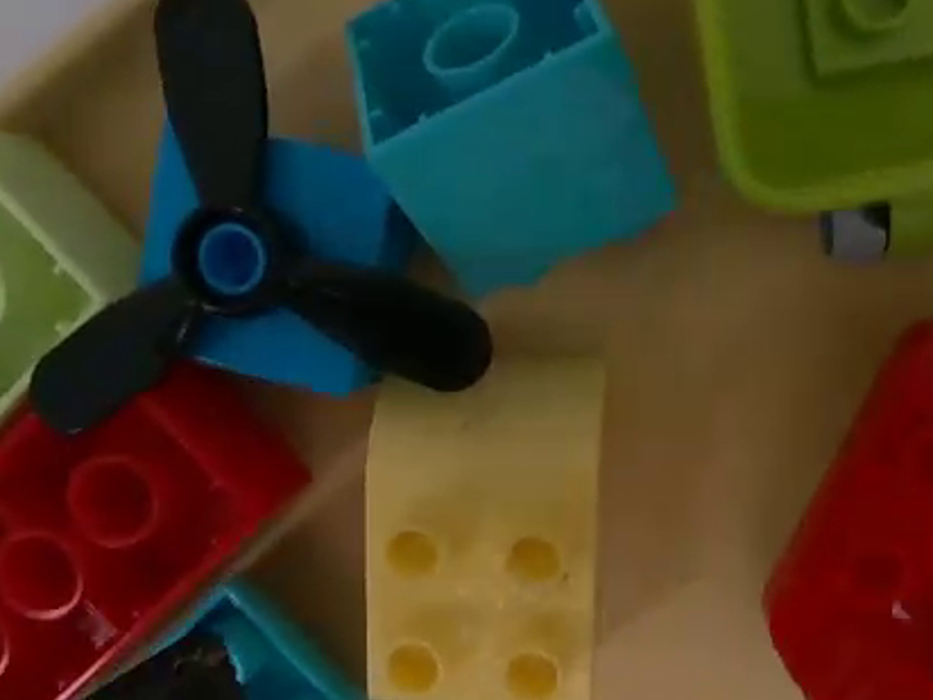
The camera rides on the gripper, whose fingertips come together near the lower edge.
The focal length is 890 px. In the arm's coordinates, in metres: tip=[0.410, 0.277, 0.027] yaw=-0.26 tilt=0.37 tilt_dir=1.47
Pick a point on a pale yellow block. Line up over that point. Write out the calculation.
Pale yellow block: pixel (483, 538)
Going straight down, the gripper lands at: (601, 604)
Error right in the picture ≈ -0.015 m
Error up in the picture ≈ 0.009 m
Picture right, in the arm's axes = (cos(yaw), sin(yaw)) = (cos(-0.26), sin(-0.26)) = (0.966, -0.257)
Picture up, in the arm's axes = (-sin(yaw), cos(yaw)) = (0.257, 0.966)
Move = error right × picture right + error up × picture up = -0.015 × (0.966, -0.257) + 0.009 × (0.257, 0.966) = (-0.012, 0.013) m
Target = tip + move = (0.410, 0.277) + (-0.012, 0.013) = (0.398, 0.290) m
Distance to move = √((-0.012)² + 0.013²) = 0.018 m
Already lined up (within 0.02 m)? 0.018 < 0.02, so yes
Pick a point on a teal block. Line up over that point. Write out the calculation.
Teal block: pixel (517, 118)
Going straight down, the gripper lands at: (601, 604)
Error right in the picture ≈ -0.008 m
Error up in the picture ≈ 0.063 m
Picture right, in the arm's axes = (cos(yaw), sin(yaw)) = (cos(-0.26), sin(-0.26)) = (0.966, -0.257)
Picture up, in the arm's axes = (-sin(yaw), cos(yaw)) = (0.257, 0.966)
Move = error right × picture right + error up × picture up = -0.008 × (0.966, -0.257) + 0.063 × (0.257, 0.966) = (0.008, 0.063) m
Target = tip + move = (0.410, 0.277) + (0.008, 0.063) = (0.418, 0.340) m
Distance to move = √(0.008² + 0.063²) = 0.064 m
Already lined up (within 0.02 m)? 0.064 ≥ 0.02, so no
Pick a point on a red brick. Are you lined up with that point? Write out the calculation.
Red brick: pixel (55, 572)
Going straight down, the gripper lands at: (601, 604)
Error right in the picture ≈ -0.077 m
Error up in the picture ≈ 0.003 m
Picture right, in the arm's axes = (cos(yaw), sin(yaw)) = (cos(-0.26), sin(-0.26)) = (0.966, -0.257)
Picture up, in the arm's axes = (-sin(yaw), cos(yaw)) = (0.257, 0.966)
Move = error right × picture right + error up × picture up = -0.077 × (0.966, -0.257) + 0.003 × (0.257, 0.966) = (-0.074, 0.023) m
Target = tip + move = (0.410, 0.277) + (-0.074, 0.023) = (0.336, 0.300) m
Distance to move = √((-0.074)² + 0.023²) = 0.077 m
Lined up (within 0.02 m)? 0.077 ≥ 0.02, so no
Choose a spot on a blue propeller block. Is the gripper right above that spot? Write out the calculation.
Blue propeller block: pixel (232, 257)
Going straight down, the gripper lands at: (601, 604)
Error right in the picture ≈ -0.046 m
Error up in the picture ≈ 0.047 m
Picture right, in the arm's axes = (cos(yaw), sin(yaw)) = (cos(-0.26), sin(-0.26)) = (0.966, -0.257)
Picture up, in the arm's axes = (-sin(yaw), cos(yaw)) = (0.257, 0.966)
Move = error right × picture right + error up × picture up = -0.046 × (0.966, -0.257) + 0.047 × (0.257, 0.966) = (-0.032, 0.057) m
Target = tip + move = (0.410, 0.277) + (-0.032, 0.057) = (0.378, 0.334) m
Distance to move = √((-0.032)² + 0.057²) = 0.065 m
Lined up (within 0.02 m)? 0.065 ≥ 0.02, so no
